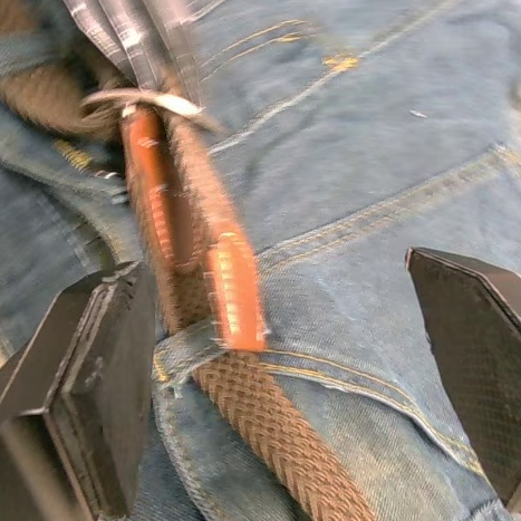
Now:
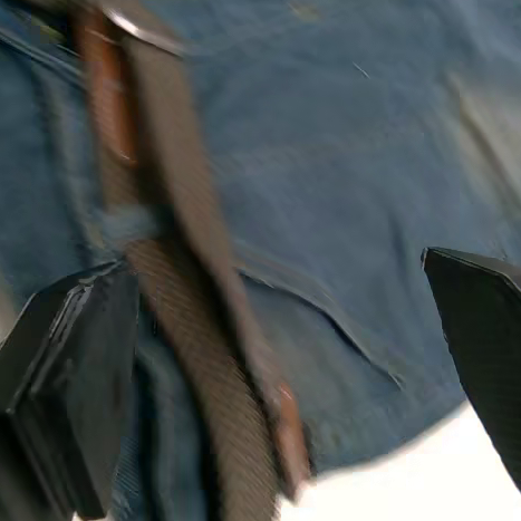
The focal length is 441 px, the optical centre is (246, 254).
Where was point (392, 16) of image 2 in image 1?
[442, 38]
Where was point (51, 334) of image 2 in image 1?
on the gripper
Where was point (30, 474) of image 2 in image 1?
on the gripper
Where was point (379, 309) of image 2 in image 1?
hidden
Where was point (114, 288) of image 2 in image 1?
on the gripper
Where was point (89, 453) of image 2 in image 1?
on the gripper
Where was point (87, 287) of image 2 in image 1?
on the gripper
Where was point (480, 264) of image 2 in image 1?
on the gripper
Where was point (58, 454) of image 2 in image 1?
on the gripper
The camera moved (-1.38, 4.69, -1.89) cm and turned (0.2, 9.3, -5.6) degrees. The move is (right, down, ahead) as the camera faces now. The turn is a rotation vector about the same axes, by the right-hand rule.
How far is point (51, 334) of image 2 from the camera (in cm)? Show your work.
Match in image 1: it moves with the camera, so can't triangulate
Depth by eye ≈ 6.5 cm
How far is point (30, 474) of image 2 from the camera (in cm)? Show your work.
Match in image 1: it moves with the camera, so can't triangulate
Depth by eye ≈ 6.0 cm
